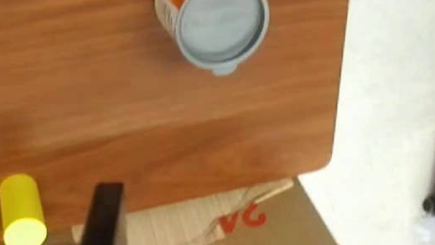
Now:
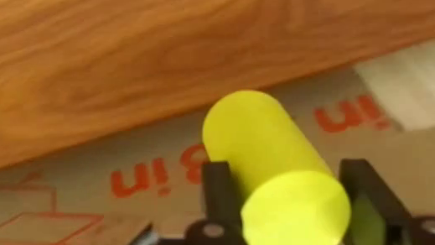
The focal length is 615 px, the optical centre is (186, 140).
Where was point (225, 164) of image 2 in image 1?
moved
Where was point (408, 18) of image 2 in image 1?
hidden
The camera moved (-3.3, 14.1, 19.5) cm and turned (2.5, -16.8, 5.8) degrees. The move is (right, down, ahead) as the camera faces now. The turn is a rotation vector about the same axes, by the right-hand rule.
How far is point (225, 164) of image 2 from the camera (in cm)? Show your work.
Same point in image 1: it moved, so can't triangulate
Estimated depth ≈ 16.2 cm
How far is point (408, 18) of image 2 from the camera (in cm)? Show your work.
Same point in image 1: hidden, so can't triangulate
Estimated depth ≈ 31.5 cm
